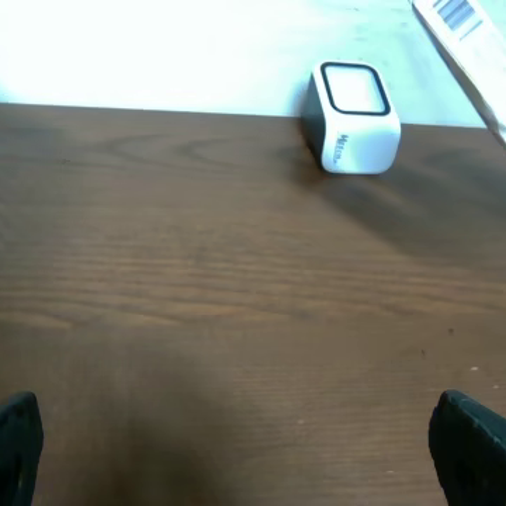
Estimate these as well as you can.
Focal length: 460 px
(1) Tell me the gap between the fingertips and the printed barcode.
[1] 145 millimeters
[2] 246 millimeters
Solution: 2
